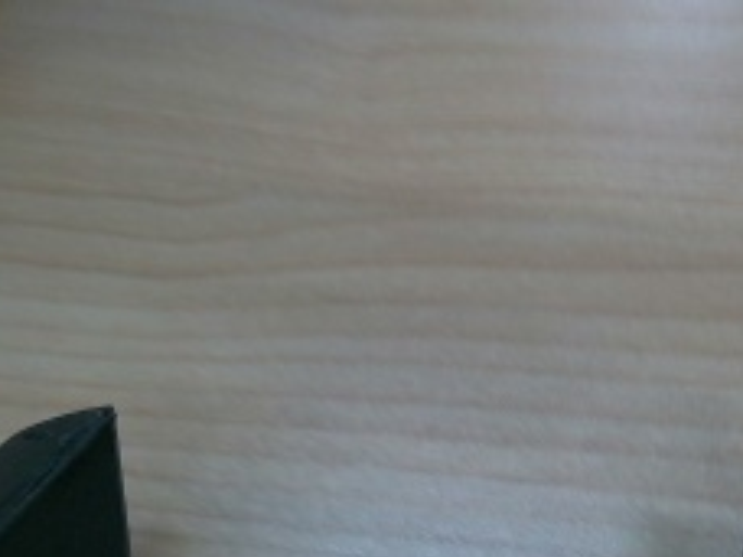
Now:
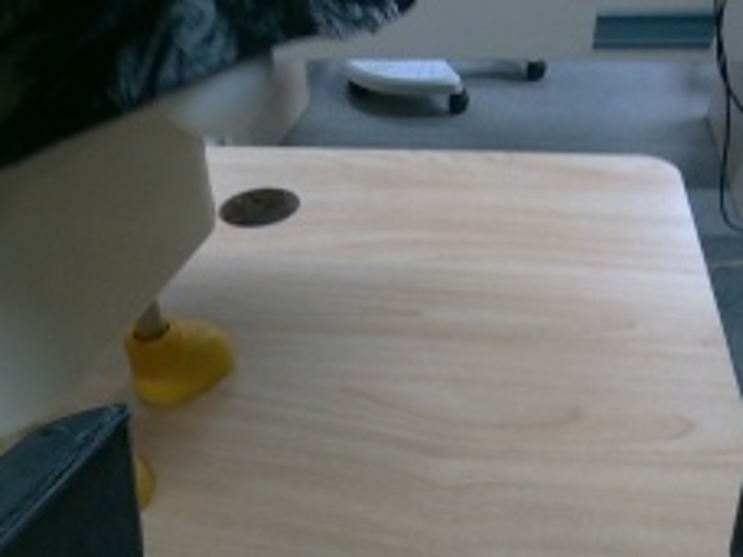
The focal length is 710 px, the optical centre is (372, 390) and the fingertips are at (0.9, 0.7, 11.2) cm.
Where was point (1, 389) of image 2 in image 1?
out of view
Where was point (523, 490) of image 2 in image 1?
[474, 56]
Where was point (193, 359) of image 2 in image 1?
out of view
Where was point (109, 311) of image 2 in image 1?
out of view
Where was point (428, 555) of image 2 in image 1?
[325, 143]
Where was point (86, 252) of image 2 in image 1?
out of view
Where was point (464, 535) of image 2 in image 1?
[381, 116]
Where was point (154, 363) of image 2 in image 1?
out of view
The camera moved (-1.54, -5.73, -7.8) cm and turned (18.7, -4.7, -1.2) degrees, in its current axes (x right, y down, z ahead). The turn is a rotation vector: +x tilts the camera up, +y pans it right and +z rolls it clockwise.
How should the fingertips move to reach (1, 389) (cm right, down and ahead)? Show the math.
In image 1: out of view, so can't triangulate
Depth by eye ≈ 20.2 cm
Right of the camera = (x − centre x) × depth / focal length = (1 − 372) × 20.2 / 710 = -10.6 cm
Down from the camera = (y − centre y) × depth / focal length = (389 − 390) × 20.2 / 710 = 0.0 cm
Offset = (right, down, depth) − fingertips = (-10.6, 0.0, 20.2) − (0.9, 0.7, 11.2) = (-11.5, -0.7, 9.0) cm
Between the fingers? no
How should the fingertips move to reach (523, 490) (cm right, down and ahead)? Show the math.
In image 1: (474, 56)
Lens distortion: small
Without the rotation = (474, 56) rotated by (-18.7, 4.7, 1.2) degrees = (527, 309)
Shift in y = 309 − 490 = -181 px
Pixels from centre = 309 − 390 = -81 px
Depth = (focal length × move down − pixels from centre × move ahead) / shift = (710 × (-5.73) − (-81) × (-7.8)) / (-181) = (-4068.3 − 631.8) / (-181) = -4700.1 / (-181) = 26.0 cm
Right of the camera = (x − centre x) × depth / focal length = (523 − 372) × 26.0 / 710 = 5.5 cm
Down from the camera = (y − centre y) × depth / focal length = (490 − 390) × 26.0 / 710 = 3.7 cm
Offset = (right, down, depth) − fingertips = (5.5, 3.7, 26.0) − (0.9, 0.7, 11.2) = (4.6, 3.0, 14.8) cm
Between the fingers? no
